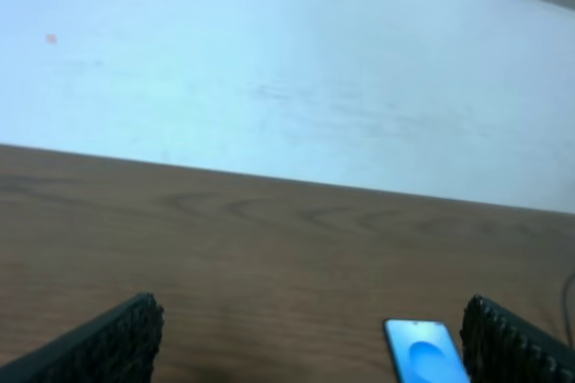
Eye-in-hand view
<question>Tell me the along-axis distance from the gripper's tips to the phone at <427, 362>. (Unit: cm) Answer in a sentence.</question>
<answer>Moving straight along its axis, the tool tip reaches the level of the phone at <427, 362> after 16.7 centimetres.</answer>
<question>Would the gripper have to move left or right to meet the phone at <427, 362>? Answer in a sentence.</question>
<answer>To grasp the phone at <427, 362>, the jaws have to slide right.</answer>
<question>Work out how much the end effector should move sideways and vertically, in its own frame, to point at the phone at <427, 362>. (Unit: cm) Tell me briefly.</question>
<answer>The gripper should go 11.4 centimetres right and 23.7 centimetres down.</answer>
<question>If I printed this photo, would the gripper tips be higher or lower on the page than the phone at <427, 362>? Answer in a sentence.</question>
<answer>In the photo, the gripper tips appear higher than the phone at <427, 362>.</answer>
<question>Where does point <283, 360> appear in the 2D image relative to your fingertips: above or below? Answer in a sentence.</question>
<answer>In the 2D image, point <283, 360> is below the fingertips.</answer>
